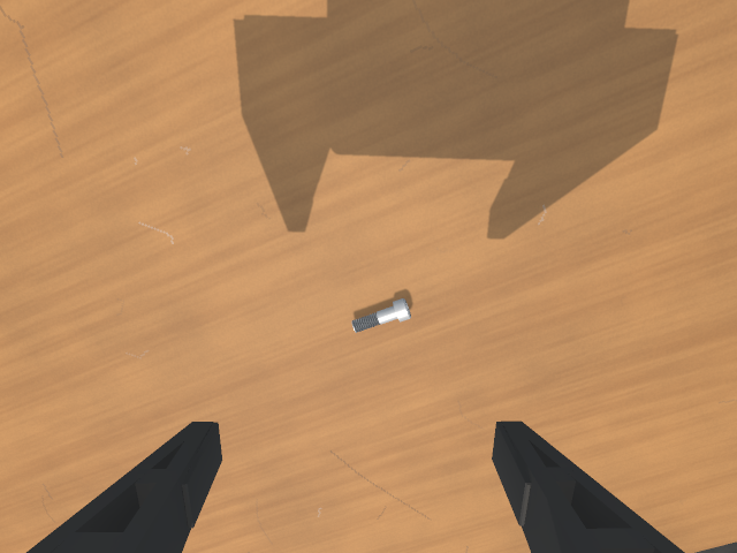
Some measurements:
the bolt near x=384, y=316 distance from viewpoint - 6 inches
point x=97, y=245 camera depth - 6 inches
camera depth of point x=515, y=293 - 6 inches
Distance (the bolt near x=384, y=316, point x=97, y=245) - 4 inches
